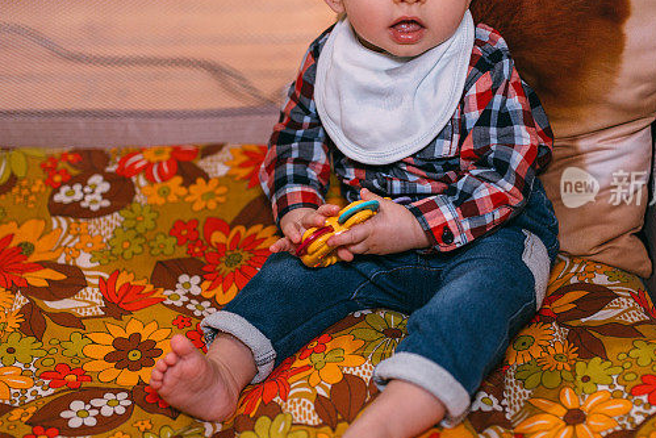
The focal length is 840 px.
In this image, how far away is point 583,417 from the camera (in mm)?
903

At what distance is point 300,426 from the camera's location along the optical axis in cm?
90

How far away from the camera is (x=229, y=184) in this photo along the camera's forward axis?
52.5 inches

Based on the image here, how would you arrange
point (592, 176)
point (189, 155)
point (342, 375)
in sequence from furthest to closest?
point (189, 155) > point (592, 176) > point (342, 375)

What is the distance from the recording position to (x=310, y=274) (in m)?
1.03

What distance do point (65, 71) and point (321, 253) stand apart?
0.77 meters

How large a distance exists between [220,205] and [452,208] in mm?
432

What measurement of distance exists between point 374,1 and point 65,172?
2.09 feet

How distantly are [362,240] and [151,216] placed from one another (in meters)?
0.43

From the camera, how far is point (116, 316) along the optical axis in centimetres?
110

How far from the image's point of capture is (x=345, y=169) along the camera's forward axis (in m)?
1.14

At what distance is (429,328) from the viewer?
0.89 metres

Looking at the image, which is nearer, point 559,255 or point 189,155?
point 559,255

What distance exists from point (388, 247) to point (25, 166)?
0.69 meters

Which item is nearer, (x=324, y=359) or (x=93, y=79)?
(x=324, y=359)

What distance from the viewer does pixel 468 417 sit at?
3.00 ft

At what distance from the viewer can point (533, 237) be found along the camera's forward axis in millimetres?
1064

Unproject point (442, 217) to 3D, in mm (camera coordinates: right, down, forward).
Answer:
(136, -2, 998)

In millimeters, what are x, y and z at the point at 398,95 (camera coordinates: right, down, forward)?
(90, -156, 1052)

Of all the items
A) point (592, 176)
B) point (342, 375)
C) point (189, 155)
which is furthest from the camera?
point (189, 155)

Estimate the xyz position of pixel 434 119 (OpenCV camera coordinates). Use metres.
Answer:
(0.13, -0.12, 1.03)

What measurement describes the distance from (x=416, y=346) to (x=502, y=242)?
213mm

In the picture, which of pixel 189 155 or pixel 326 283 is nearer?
pixel 326 283
